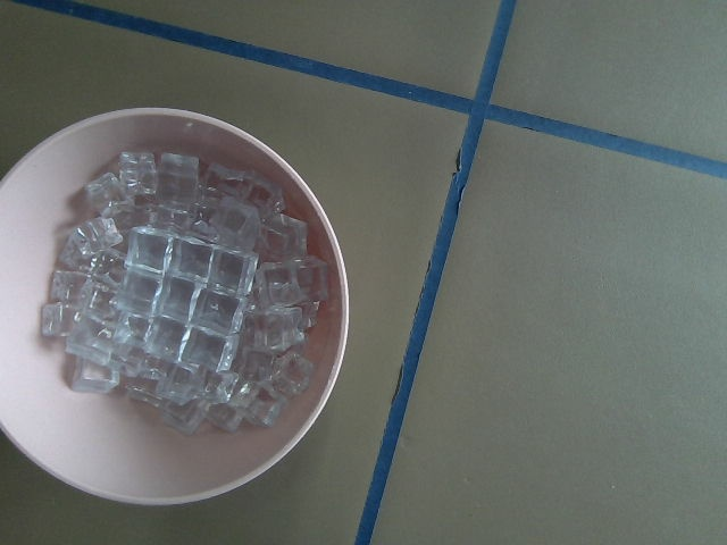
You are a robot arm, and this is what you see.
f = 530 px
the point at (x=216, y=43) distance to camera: 355mm.
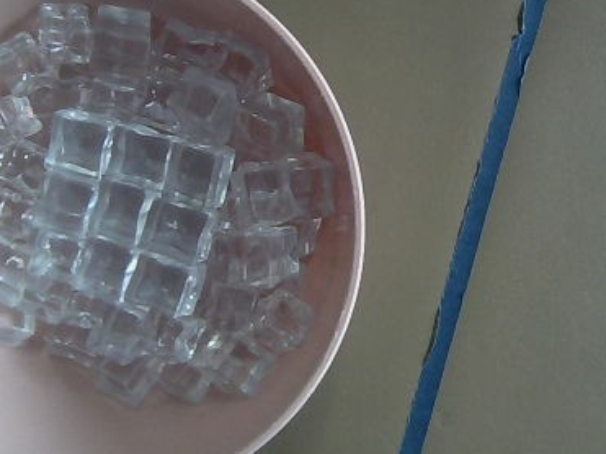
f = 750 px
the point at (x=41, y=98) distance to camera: 324mm.
